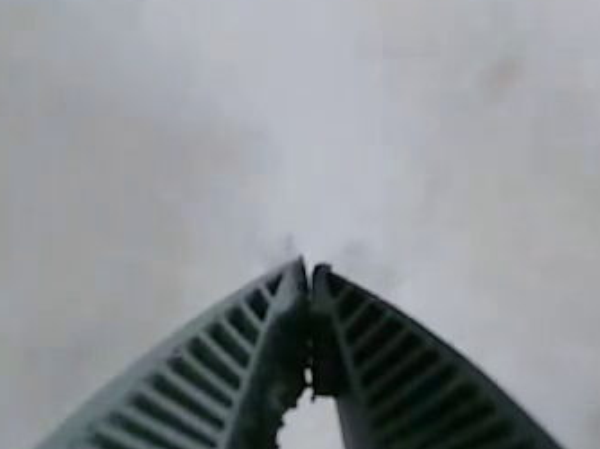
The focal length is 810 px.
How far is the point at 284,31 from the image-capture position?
17.5 centimetres

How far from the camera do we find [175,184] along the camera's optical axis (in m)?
0.175

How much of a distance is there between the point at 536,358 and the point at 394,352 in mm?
71

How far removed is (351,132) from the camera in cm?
17.3

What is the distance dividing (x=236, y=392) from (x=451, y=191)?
0.085m

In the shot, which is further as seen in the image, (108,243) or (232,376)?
(108,243)

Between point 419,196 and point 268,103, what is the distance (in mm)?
38

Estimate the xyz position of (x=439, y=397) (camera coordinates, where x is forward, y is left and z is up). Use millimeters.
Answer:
(100, -17, -21)

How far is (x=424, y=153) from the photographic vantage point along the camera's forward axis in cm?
17.2

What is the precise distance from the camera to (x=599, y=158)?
16.9 cm

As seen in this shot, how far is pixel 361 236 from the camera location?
172mm

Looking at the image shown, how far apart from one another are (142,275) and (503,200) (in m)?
0.078

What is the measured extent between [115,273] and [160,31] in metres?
0.053

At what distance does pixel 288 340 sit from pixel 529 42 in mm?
94

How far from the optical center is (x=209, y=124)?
175mm

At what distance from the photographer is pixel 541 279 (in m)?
0.169

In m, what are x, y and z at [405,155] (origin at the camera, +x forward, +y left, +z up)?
(0.172, -0.022, 0.015)

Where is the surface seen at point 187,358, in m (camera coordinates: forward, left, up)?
(0.105, 0.014, -0.017)

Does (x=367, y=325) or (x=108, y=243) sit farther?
(x=108, y=243)

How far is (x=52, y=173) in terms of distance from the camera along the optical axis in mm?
177
